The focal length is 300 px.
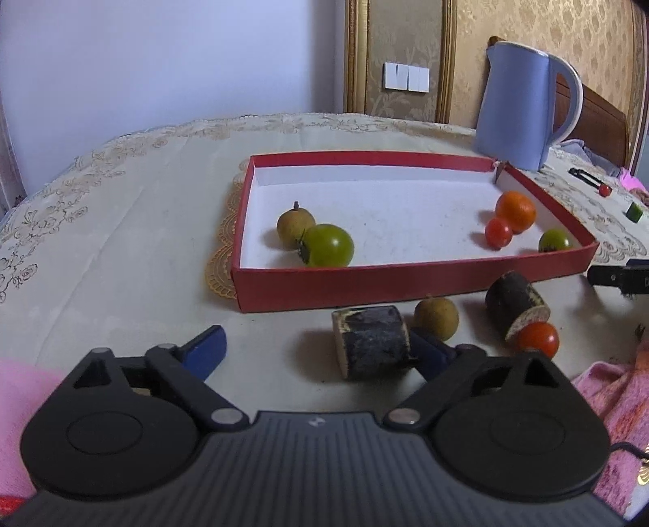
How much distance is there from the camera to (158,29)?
0.632 meters

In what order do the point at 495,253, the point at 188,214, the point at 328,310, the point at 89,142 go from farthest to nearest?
the point at 89,142
the point at 188,214
the point at 495,253
the point at 328,310

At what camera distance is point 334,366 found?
14.9 cm

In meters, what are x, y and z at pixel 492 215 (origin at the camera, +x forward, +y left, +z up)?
(0.282, -0.187, 0.043)

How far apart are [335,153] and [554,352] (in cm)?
27.5

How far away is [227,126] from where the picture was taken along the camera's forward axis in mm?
554

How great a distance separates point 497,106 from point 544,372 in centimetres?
52.9

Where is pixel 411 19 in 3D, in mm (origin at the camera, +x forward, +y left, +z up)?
(722, -309, 767)

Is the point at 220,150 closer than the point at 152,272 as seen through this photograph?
No

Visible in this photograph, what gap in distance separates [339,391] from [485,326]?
10.2 cm

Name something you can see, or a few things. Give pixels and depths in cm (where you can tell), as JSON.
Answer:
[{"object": "small red tomato", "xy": [498, 232], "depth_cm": 22.6}, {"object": "brown longan", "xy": [295, 227]}, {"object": "red tray", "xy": [406, 280], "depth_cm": 17.1}, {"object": "green tomato", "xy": [327, 245], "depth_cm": 18.4}]

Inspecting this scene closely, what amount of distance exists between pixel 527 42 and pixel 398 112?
84.1cm

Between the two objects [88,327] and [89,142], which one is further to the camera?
[89,142]

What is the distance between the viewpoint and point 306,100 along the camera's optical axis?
0.905m

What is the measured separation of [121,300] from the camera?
18.0 centimetres

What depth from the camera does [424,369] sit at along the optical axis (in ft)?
0.393

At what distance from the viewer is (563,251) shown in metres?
0.179

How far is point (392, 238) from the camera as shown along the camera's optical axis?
0.240m
